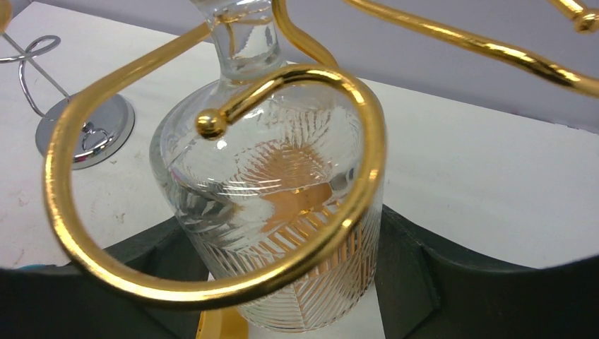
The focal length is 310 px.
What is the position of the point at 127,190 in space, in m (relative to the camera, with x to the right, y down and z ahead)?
(-0.242, 0.030, 0.434)

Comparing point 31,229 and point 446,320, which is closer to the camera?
point 446,320

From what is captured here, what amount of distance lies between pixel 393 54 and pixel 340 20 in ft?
0.311

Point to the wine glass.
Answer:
[282, 212]

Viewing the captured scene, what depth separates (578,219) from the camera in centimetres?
37.1

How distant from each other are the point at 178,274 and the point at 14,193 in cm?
50.9

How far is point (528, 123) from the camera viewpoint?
0.443 m

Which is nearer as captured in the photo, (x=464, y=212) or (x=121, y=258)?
(x=121, y=258)

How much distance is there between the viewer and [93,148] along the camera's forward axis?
1.494 ft

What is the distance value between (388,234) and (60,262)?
44.6 cm

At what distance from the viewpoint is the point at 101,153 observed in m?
0.457

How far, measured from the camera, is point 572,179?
0.397 metres

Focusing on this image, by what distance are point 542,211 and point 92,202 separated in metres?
0.598

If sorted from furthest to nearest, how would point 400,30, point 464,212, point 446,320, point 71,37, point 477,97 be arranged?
point 71,37, point 477,97, point 400,30, point 464,212, point 446,320

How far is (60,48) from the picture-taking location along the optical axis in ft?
1.967

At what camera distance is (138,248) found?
86mm

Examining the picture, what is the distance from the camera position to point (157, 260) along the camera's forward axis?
8.4 cm

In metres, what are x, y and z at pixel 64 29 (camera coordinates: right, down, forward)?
(-0.483, -0.290, 0.628)
